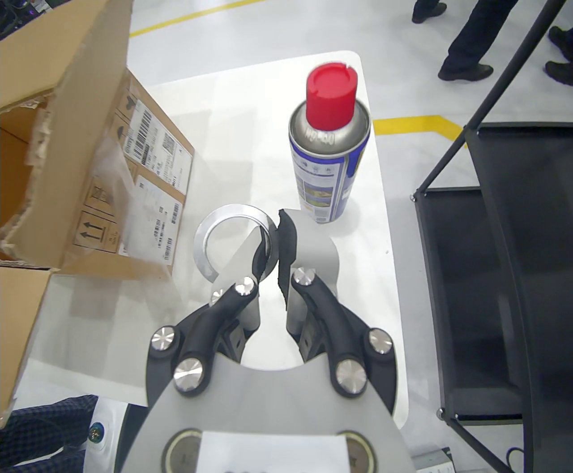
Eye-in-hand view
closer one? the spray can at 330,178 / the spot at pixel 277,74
the spray can at 330,178
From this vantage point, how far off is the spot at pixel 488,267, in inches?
26.3 in
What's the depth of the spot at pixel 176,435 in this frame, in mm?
47 mm
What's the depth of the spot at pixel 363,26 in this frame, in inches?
48.8 in
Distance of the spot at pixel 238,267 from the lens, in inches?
3.8 in
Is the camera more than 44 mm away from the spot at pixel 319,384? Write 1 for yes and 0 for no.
1
